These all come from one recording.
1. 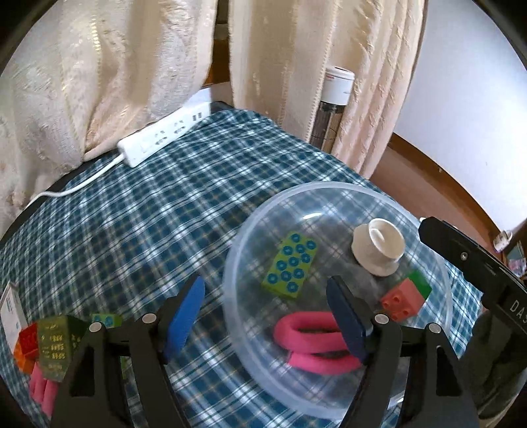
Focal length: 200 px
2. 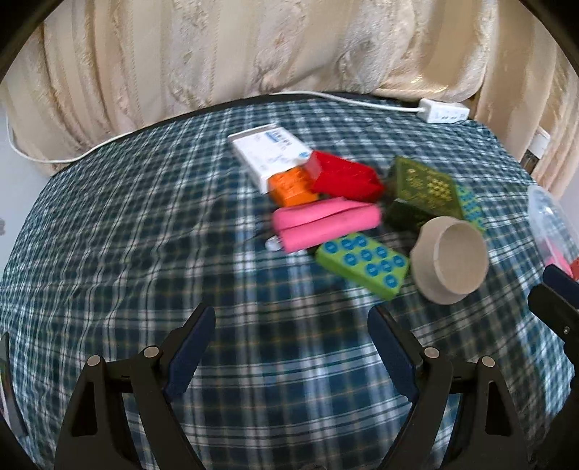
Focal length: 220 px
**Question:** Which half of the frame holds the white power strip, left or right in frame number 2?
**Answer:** right

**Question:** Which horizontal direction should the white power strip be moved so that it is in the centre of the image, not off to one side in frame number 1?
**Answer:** right

